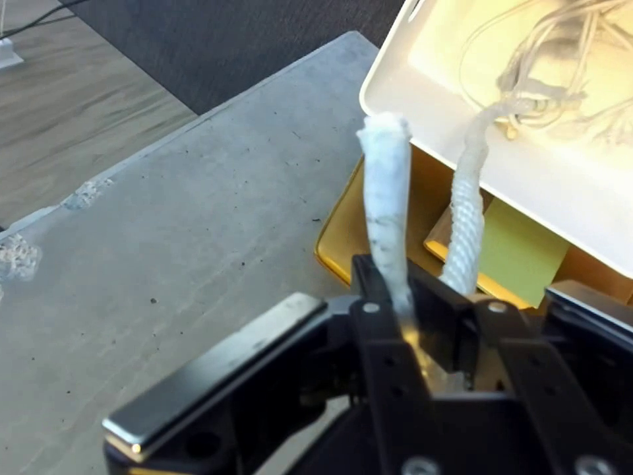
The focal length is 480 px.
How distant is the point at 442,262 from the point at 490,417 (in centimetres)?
53.6

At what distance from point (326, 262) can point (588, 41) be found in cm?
39.2

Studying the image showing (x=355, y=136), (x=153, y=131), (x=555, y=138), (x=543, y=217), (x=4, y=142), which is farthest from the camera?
(x=153, y=131)

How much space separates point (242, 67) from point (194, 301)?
1.208 meters

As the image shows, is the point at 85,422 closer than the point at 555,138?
Yes

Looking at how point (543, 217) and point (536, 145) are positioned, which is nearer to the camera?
point (543, 217)

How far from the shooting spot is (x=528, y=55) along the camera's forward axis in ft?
1.946

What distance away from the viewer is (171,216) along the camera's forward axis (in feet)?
2.215

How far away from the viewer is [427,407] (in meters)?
0.083

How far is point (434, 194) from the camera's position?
0.666m

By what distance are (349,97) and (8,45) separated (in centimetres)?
115.6

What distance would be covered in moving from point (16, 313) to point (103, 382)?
0.116 meters

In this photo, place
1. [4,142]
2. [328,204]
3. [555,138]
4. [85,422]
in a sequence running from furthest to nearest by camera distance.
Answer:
[4,142] → [328,204] → [555,138] → [85,422]

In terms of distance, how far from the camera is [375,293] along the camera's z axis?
141 millimetres

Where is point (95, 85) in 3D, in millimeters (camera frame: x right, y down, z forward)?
(-736, -508, 1601)

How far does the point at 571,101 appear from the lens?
60.4cm

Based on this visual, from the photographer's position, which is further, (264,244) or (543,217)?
(264,244)

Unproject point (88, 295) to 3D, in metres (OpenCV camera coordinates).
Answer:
(-0.261, 0.066, 0.549)

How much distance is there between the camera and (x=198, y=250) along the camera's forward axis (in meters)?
0.662

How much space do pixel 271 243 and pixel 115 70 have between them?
1290 mm

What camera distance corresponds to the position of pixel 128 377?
20.30 inches

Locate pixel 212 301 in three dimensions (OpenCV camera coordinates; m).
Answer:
(-0.135, 0.083, 0.625)

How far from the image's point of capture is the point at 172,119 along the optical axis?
169.1 cm
